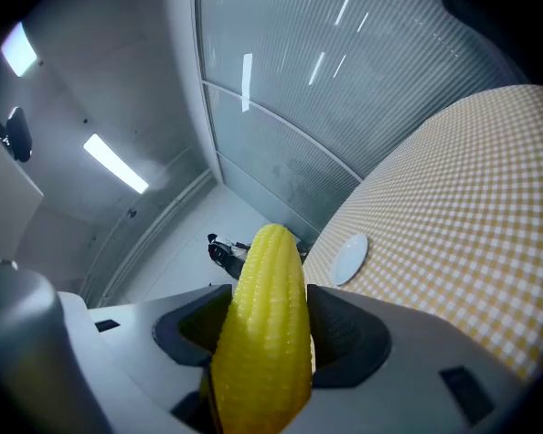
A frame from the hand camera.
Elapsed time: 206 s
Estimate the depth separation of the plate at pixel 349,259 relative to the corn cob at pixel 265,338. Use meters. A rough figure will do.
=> 0.3 metres
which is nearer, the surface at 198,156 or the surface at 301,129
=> The surface at 301,129
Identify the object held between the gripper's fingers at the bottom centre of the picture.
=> a corn cob
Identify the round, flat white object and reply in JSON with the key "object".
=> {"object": "plate"}
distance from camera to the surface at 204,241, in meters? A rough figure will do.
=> 2.7 metres
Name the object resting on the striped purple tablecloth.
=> The tablecloth is actually checkered in yellow and white, and a white plate is resting on it.
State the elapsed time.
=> 206 s
